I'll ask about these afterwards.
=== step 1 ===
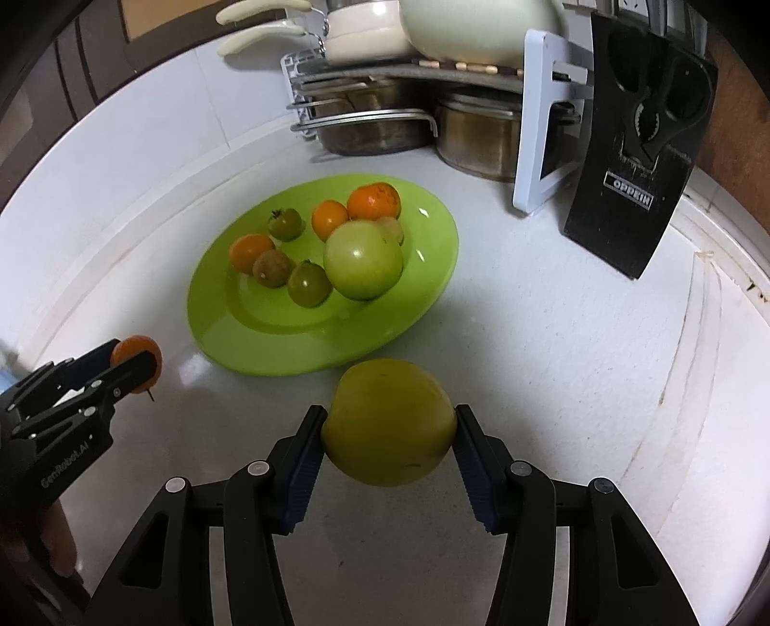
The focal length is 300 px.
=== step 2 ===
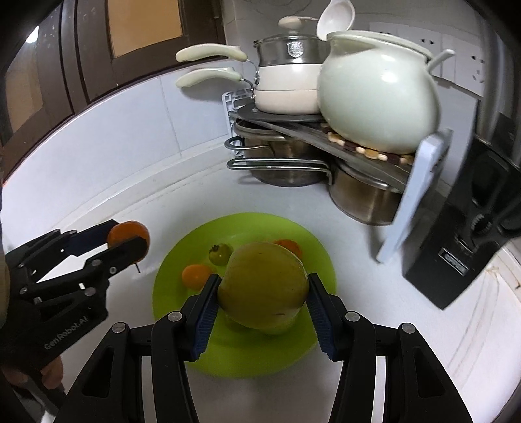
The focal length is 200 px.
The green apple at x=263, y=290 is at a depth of 0.089 m.
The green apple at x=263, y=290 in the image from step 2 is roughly 0.044 m across.
